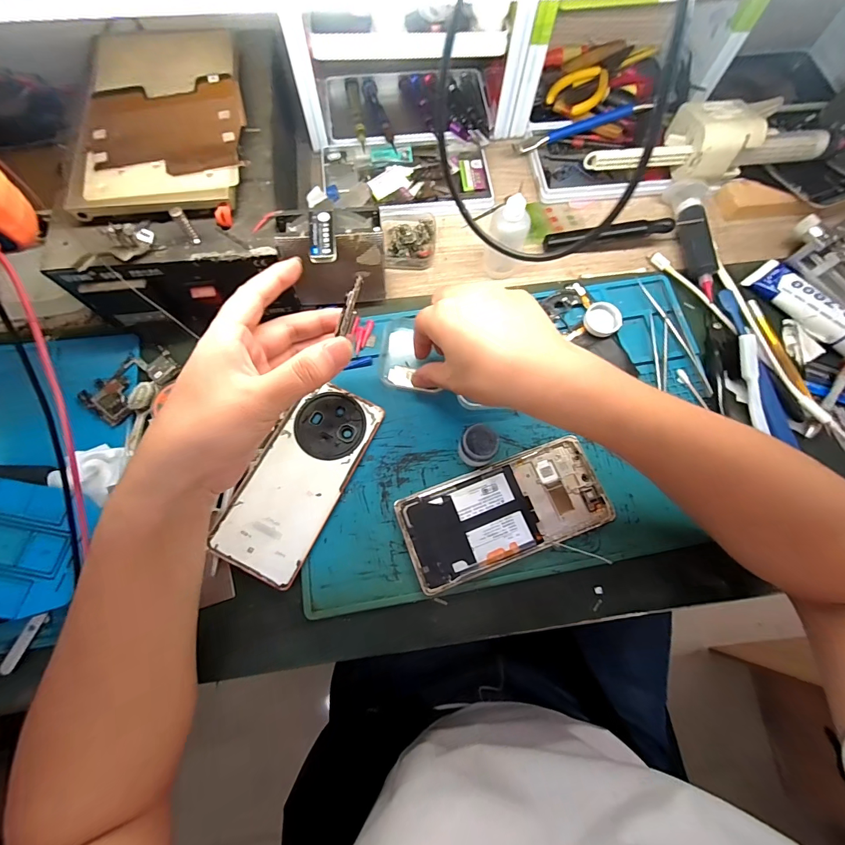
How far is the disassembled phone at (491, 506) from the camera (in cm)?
30.9
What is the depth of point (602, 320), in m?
0.35
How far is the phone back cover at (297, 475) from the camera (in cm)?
31.4
